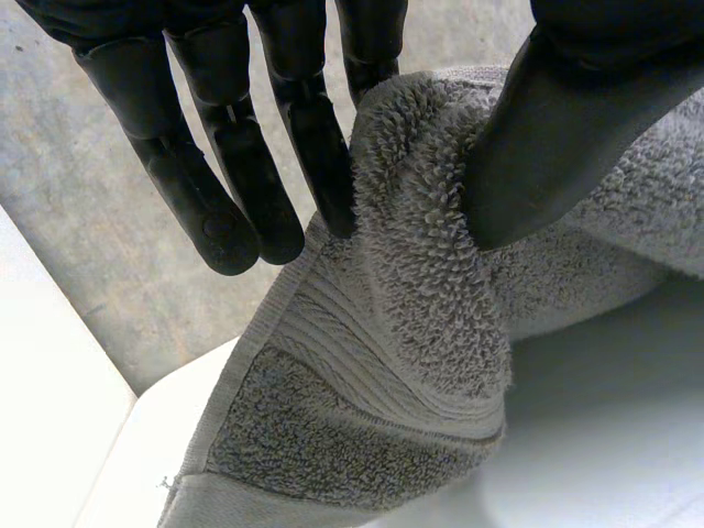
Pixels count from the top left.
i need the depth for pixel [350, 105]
64.7 centimetres

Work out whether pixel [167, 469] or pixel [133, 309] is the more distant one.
pixel [133, 309]

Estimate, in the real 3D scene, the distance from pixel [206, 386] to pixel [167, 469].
15.2 centimetres

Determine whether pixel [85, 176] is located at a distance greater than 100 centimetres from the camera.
no

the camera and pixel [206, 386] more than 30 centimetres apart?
yes

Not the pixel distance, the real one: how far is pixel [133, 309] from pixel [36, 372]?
18.0 centimetres

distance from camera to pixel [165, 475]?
38.3 centimetres

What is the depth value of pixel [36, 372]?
45.6 centimetres

